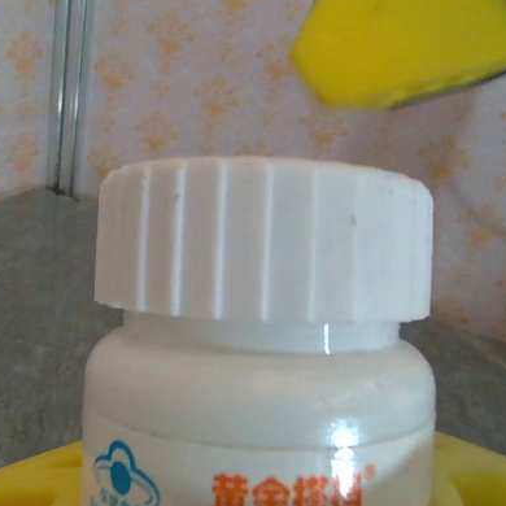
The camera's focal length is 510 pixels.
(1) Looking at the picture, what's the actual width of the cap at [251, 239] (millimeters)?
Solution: about 17 mm
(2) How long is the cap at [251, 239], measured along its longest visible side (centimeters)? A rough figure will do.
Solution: about 4 cm
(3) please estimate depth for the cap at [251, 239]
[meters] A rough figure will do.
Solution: about 0.05 m
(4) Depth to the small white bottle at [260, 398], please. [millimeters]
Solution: about 52 mm
